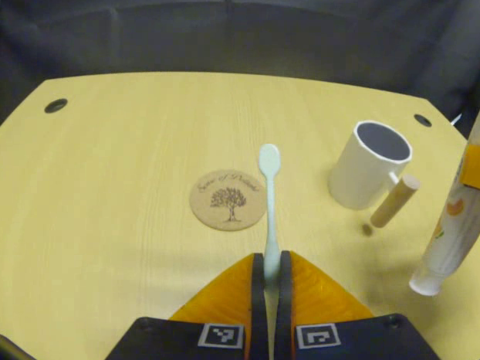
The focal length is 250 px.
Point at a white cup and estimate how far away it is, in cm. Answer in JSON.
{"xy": [376, 156], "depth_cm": 26.3}
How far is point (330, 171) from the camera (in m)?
0.38
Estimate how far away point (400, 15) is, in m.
0.57
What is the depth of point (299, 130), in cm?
45.5
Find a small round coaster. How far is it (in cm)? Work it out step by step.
Position in the image: (228, 197)
Endpoints: (189, 200), (265, 200)
Apparent size = 265 - 189 = 76 px
Real size ≈ 9.6 cm
Distance from the camera = focal length · real size / apparent size = 250 · 9.6 / 76 = 31.6 cm
